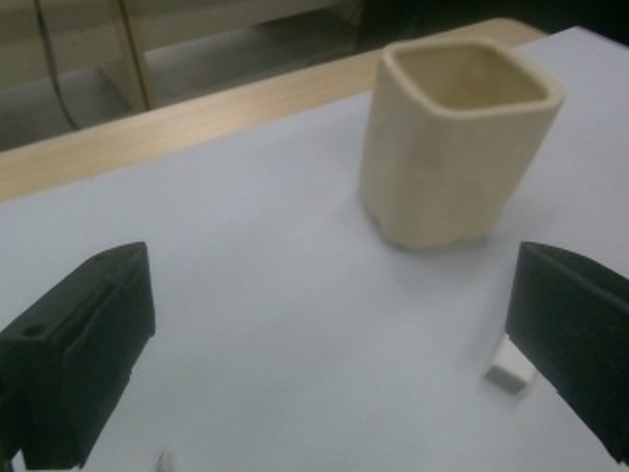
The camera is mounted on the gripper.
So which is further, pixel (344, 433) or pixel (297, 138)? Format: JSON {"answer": "pixel (297, 138)"}
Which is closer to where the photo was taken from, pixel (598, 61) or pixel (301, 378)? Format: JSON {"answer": "pixel (301, 378)"}
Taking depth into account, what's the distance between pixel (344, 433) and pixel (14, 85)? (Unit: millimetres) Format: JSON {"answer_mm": 1374}
